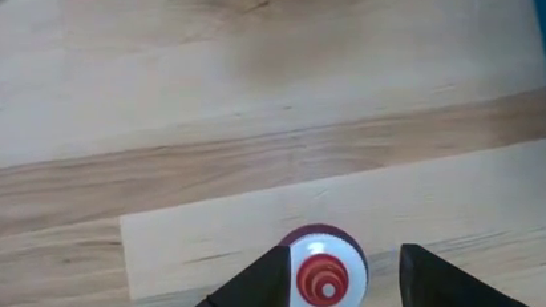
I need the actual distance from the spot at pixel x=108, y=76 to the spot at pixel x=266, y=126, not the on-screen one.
0.089 m.
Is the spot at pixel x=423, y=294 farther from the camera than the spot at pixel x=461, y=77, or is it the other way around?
The spot at pixel x=461, y=77.
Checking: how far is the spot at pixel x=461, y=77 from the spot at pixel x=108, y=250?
0.210 m.
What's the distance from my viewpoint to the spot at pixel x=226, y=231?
0.224 m.
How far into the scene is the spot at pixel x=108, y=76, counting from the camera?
0.243 m.
